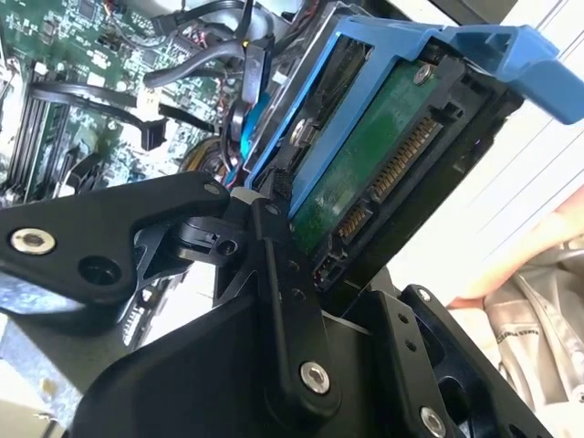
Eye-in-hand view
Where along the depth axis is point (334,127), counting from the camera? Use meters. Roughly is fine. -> Approximately 0.13 m.
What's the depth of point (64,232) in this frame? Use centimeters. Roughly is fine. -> Approximately 7 cm.
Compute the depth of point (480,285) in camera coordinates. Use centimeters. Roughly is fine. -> Approximately 61 cm.
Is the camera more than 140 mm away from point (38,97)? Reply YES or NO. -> YES.
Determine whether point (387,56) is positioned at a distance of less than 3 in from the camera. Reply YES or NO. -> NO.
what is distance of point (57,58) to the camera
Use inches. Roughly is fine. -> Approximately 13 in.
